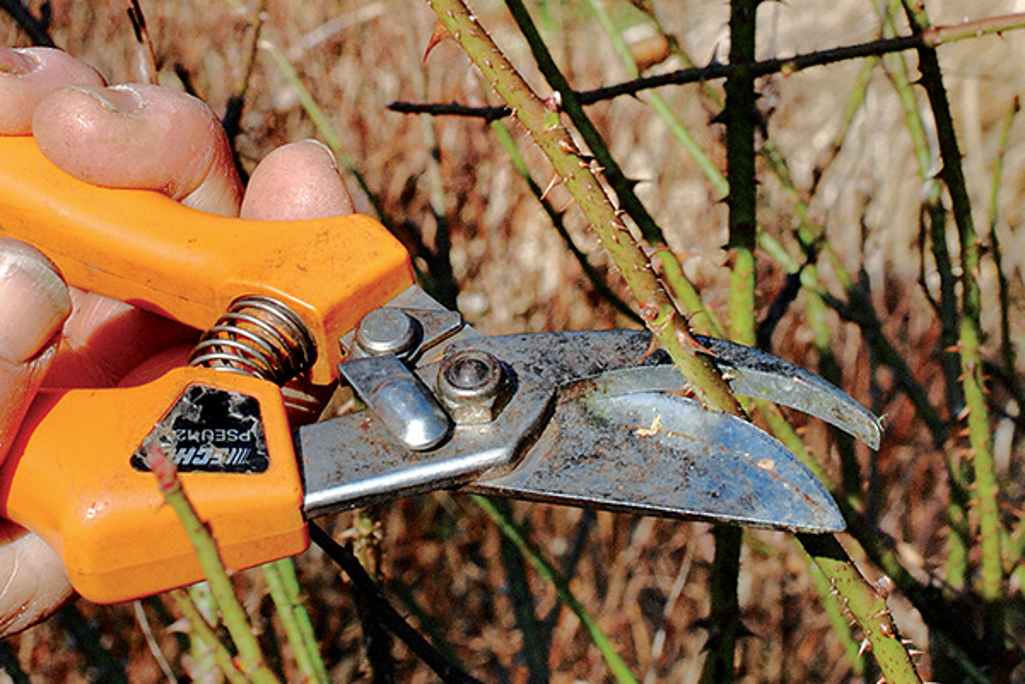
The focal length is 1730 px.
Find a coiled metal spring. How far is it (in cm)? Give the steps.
Location: (257, 341)
Opposite edges: (200, 341), (315, 342)
Apparent size = √((315 - 200)² + (342 - 341)²) = 115 px
Real size ≈ 2.1 cm
Depth = focal length · real size / apparent size = 1730 · 2.1 / 115 = 31.6 cm
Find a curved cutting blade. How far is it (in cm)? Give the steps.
Location: (668, 465)
Opposite edges: (463, 488), (827, 491)
Apparent size = √((827 - 463)² + (491 - 488)²) = 364 px
Real size ≈ 6.0 cm
Depth = focal length · real size / apparent size = 1730 · 6.0 / 364 = 28.5 cm
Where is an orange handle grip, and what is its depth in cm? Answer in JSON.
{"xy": [74, 209], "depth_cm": 33.3}
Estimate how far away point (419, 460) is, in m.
0.298
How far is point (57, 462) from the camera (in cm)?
28.8
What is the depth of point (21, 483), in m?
0.288
